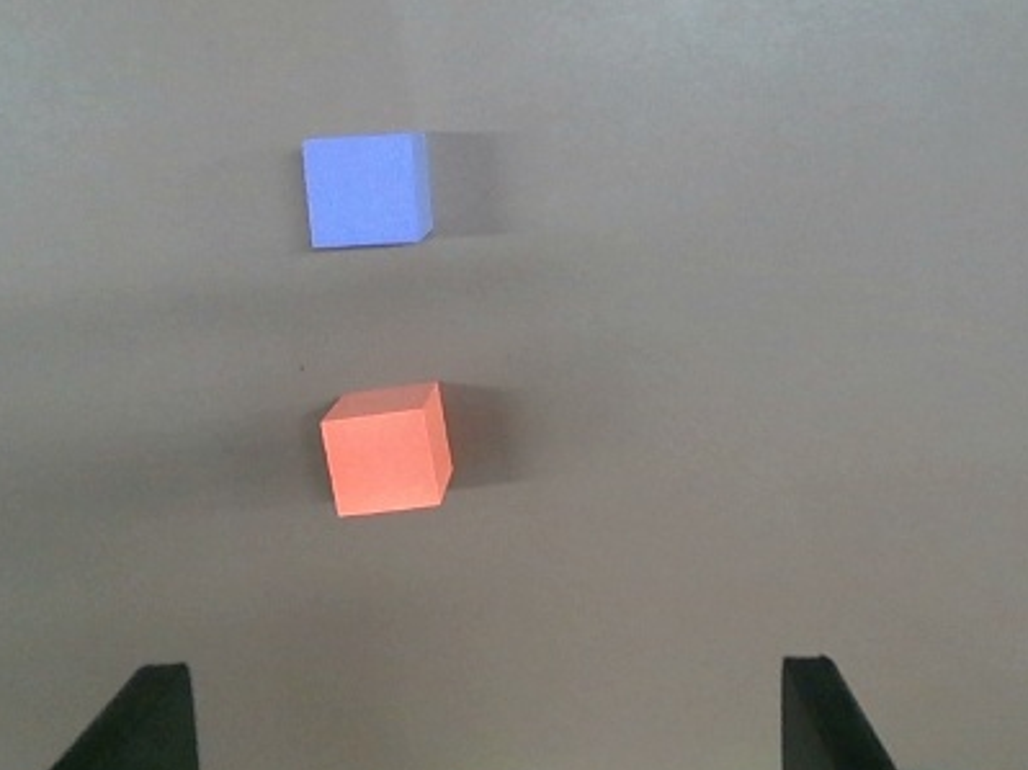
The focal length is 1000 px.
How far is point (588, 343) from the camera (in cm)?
62.8
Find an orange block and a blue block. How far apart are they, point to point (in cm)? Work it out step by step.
Orange block: at (385, 436), depth ~ 57.7 cm
Blue block: at (369, 178), depth ~ 54.9 cm
Difference across the image ~ 14.5 cm
Depth difference = 57.7 - 54.9 = 2.8 cm
Straight-line distance = sqrt(difference across the image**2 + depth difference**2) = sqrt(14.5**2 + 2.8**2) = 14.8 cm
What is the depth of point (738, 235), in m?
0.609
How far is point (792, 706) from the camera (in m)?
0.143
